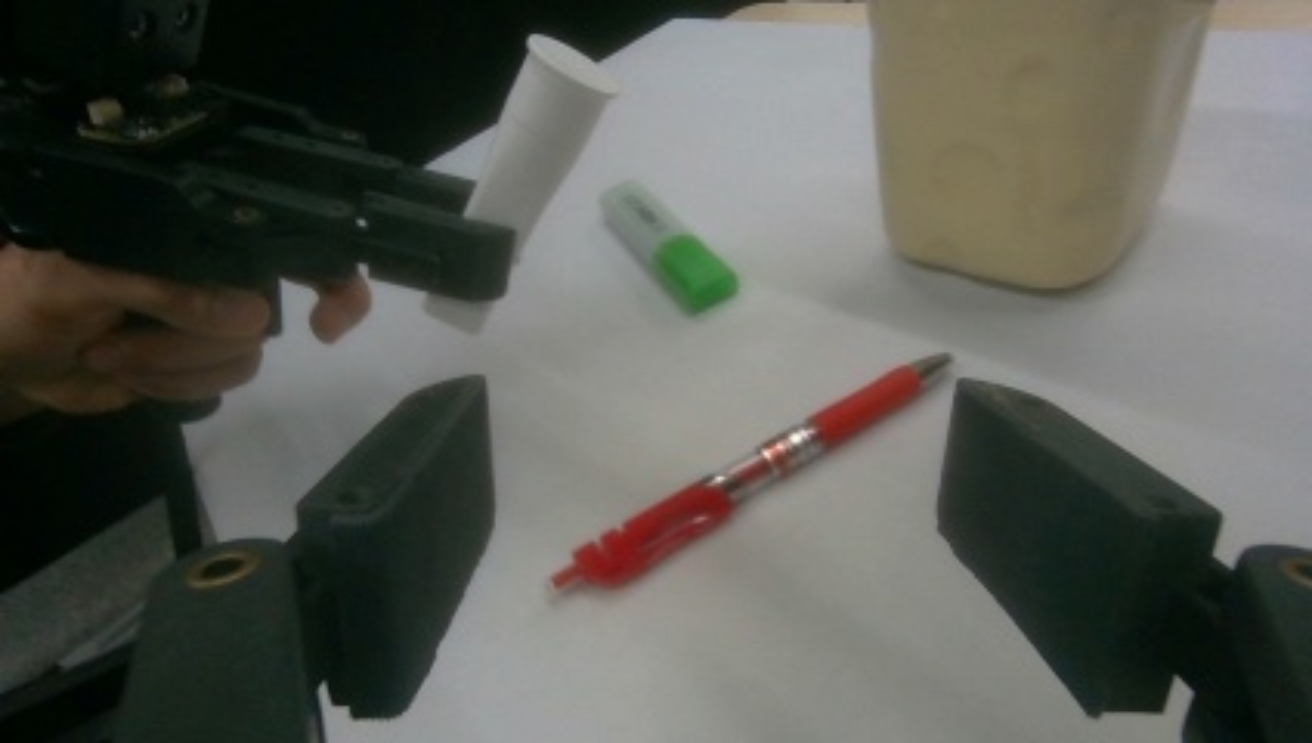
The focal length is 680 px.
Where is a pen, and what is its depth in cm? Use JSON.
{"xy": [635, 546], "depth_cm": 20.0}
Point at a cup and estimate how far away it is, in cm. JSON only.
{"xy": [1031, 88], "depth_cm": 19.1}
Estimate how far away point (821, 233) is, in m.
0.31
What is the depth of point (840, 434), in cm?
21.4
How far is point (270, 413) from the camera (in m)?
0.32
